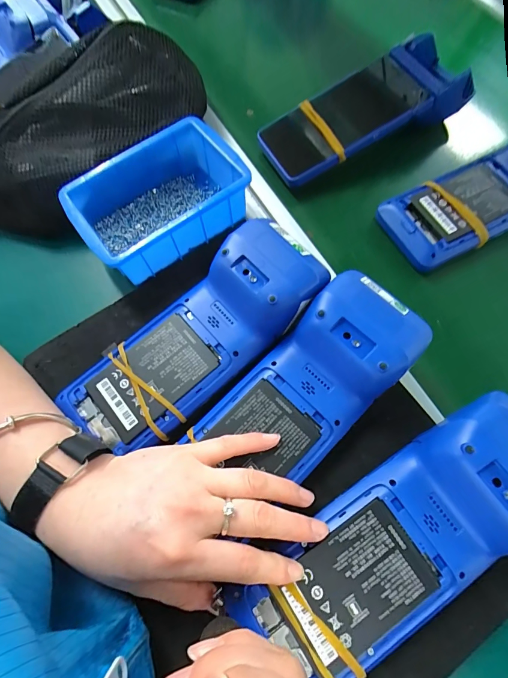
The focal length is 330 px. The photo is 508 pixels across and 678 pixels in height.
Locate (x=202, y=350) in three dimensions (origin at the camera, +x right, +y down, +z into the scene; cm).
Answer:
(-4.0, 0.9, 26.2)

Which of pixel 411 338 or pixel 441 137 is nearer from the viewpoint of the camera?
pixel 411 338

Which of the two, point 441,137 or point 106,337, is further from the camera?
point 441,137

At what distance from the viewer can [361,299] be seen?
23.7cm

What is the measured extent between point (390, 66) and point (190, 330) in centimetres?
36.1

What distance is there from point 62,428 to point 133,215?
208mm

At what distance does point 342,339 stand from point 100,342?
0.663ft

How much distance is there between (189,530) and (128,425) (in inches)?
3.77

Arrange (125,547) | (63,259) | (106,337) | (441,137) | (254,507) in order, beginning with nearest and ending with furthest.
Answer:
(125,547), (254,507), (106,337), (63,259), (441,137)

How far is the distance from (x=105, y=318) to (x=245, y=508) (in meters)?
0.199

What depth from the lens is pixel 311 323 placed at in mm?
242

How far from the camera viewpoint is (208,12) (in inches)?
21.58

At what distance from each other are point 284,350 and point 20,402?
18.7 cm

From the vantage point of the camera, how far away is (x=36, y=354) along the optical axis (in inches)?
11.28

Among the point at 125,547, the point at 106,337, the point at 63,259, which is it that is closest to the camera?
the point at 125,547

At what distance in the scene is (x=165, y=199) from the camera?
0.335 metres

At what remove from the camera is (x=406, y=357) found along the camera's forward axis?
22.7cm

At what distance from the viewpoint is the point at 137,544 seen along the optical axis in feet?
0.572

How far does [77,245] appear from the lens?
328 mm

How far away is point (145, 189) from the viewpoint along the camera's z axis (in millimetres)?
332

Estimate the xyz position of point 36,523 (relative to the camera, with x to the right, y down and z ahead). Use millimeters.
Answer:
(-120, 102, 185)

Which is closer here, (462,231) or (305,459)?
(305,459)

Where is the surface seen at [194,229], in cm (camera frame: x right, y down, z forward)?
(-5.3, -9.6, 29.6)
